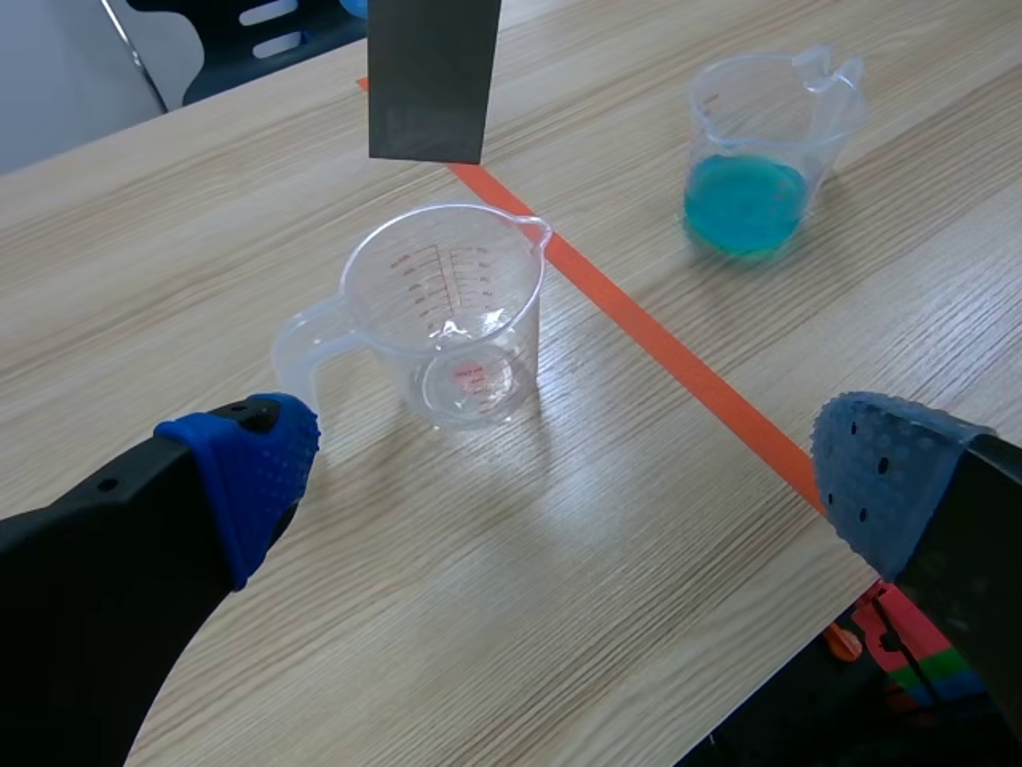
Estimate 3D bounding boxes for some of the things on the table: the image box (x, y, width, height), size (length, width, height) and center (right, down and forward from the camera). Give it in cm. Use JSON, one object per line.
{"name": "clear plastic measuring cup", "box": [271, 205, 282, 223], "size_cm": [19.5, 10.9, 8.5], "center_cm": [-1.9, -4.4, 33.2]}

